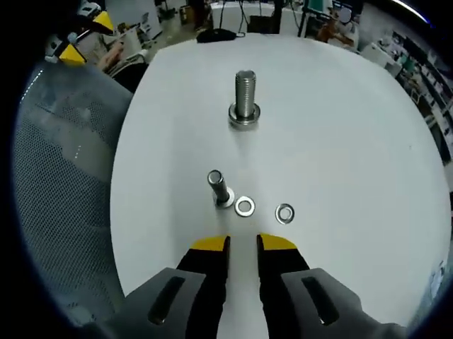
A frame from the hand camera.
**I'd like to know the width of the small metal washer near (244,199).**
0.019 m

